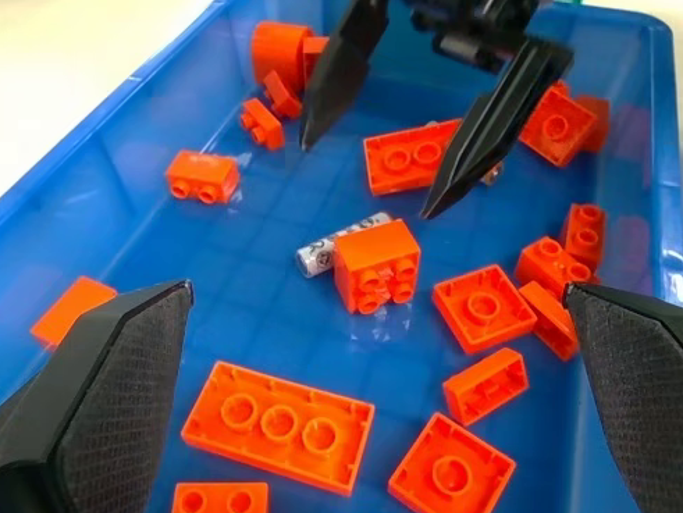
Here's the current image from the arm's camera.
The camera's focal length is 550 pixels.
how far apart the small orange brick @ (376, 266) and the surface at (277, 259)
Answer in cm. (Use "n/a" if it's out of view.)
5.5 cm.
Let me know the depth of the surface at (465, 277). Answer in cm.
21.9 cm.
